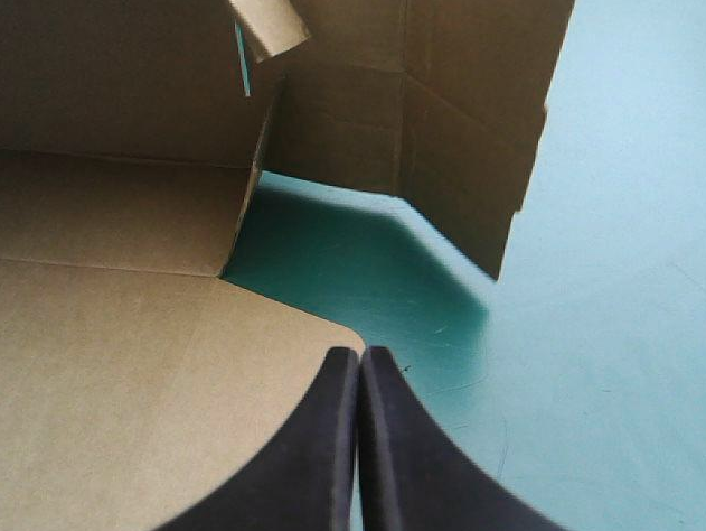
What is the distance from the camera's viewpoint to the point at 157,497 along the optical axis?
0.820ft

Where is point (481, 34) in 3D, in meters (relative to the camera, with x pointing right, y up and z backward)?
(0.053, 0.096, -0.226)

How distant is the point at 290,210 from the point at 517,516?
33.1 centimetres

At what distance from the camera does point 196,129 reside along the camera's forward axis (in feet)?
1.18

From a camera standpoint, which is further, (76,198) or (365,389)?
(76,198)

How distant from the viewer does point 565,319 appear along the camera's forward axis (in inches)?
12.53

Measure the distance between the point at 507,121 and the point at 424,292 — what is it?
4.86 inches

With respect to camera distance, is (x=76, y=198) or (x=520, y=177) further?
(x=76, y=198)

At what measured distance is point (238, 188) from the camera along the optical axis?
0.38 m

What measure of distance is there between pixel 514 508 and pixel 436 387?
0.23m

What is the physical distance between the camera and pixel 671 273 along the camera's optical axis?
34.1cm

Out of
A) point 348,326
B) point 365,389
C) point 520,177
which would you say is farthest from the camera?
point 348,326

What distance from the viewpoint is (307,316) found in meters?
0.32

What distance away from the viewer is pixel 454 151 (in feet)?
0.94

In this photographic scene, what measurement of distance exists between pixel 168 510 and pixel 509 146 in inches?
8.63

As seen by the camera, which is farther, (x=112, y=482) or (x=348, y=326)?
(x=348, y=326)

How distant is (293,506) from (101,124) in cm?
35.9

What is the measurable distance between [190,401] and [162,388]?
1.7 cm

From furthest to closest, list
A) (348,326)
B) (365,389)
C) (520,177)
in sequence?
(348,326)
(520,177)
(365,389)

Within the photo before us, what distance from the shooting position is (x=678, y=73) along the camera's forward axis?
19.83 inches

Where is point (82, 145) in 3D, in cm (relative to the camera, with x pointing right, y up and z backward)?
(-18.8, 8.4, -38.3)

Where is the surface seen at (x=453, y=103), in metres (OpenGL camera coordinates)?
(0.049, 0.078, -0.265)

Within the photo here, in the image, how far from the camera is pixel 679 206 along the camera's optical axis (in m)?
0.38
